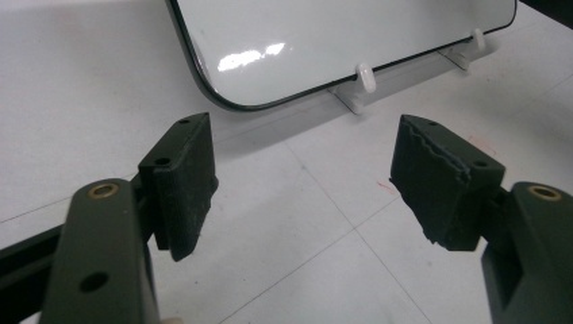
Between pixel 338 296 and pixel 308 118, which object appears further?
pixel 308 118

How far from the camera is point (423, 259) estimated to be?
0.17m

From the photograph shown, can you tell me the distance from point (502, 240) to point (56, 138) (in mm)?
209

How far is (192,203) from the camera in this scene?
0.09 metres

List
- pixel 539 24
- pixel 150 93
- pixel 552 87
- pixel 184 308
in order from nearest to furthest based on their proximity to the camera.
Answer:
pixel 184 308
pixel 150 93
pixel 552 87
pixel 539 24

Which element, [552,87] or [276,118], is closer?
[276,118]

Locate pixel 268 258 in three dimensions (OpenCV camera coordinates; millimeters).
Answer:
(-10, 50, 152)

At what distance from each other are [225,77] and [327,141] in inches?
3.38

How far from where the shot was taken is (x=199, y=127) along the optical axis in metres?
0.10

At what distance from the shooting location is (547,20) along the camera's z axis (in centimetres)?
47.6

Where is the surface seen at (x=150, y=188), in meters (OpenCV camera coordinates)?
(-0.036, 0.007, 0.078)

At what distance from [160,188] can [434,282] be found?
0.516 ft

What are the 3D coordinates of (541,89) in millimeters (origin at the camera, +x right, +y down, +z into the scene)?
(286, -82, 327)

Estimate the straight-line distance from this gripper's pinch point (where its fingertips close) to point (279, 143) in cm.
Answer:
9.2

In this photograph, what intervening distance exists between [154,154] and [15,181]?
119mm

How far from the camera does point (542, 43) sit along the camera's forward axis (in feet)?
1.34

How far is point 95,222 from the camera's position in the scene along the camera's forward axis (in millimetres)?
64

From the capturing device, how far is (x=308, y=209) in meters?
0.17

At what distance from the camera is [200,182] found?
9.5 cm

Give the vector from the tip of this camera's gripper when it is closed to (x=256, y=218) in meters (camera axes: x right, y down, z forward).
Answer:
(-0.022, 0.036, 0.056)

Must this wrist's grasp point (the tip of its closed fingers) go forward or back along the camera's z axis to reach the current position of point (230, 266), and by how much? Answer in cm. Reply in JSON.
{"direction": "forward", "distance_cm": 3.8}

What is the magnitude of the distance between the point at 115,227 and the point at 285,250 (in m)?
0.11

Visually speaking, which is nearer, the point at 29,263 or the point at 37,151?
the point at 29,263

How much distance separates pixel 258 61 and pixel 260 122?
0.156 feet

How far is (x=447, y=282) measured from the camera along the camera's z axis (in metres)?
0.17

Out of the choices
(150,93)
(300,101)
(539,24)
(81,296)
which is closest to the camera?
(81,296)

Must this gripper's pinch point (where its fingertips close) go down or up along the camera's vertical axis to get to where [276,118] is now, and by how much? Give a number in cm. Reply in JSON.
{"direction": "up", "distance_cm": 2.7}
